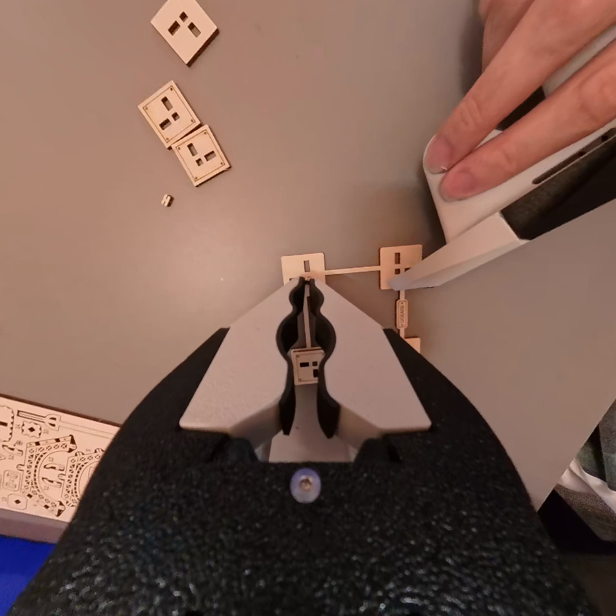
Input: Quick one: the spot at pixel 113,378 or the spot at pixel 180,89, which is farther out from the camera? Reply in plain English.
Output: Ranking the spot at pixel 180,89 and the spot at pixel 113,378 by depth, the farther comes out as the spot at pixel 113,378.
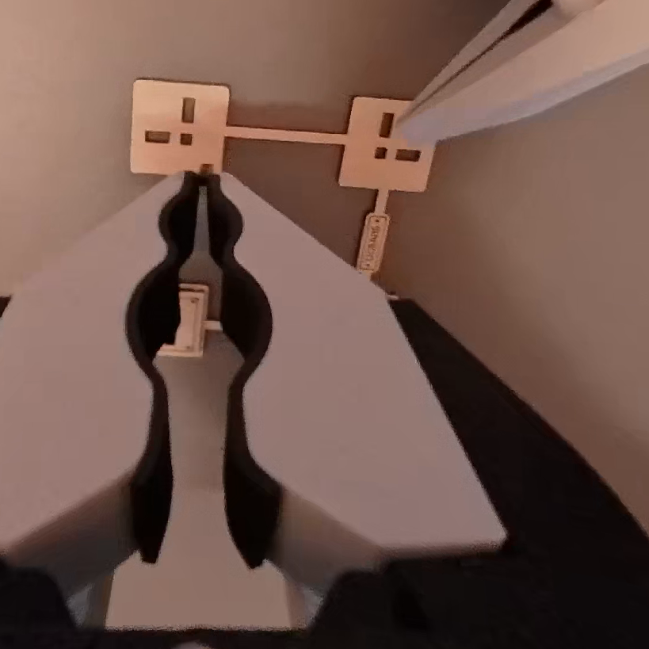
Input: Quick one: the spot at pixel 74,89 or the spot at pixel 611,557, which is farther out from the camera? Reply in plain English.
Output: Ranking the spot at pixel 611,557 and the spot at pixel 74,89 by depth, the farther comes out as the spot at pixel 74,89.
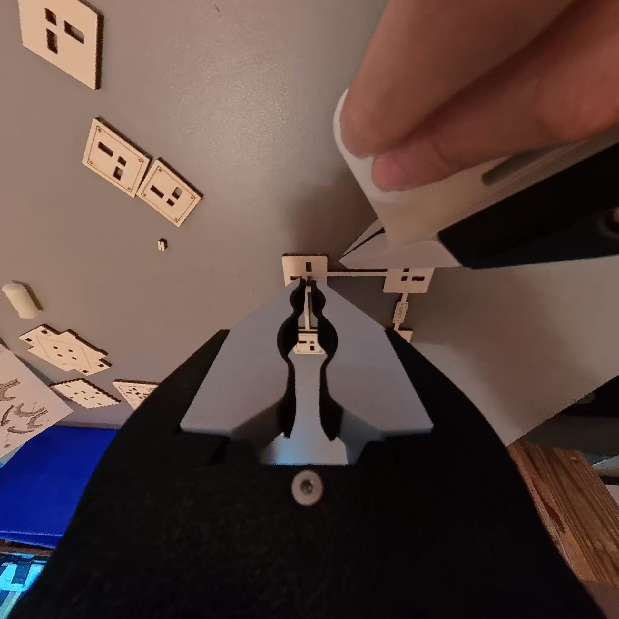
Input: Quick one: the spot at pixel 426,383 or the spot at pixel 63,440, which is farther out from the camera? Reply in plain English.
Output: Ranking the spot at pixel 63,440 and the spot at pixel 426,383 by depth, the farther comes out as the spot at pixel 63,440.
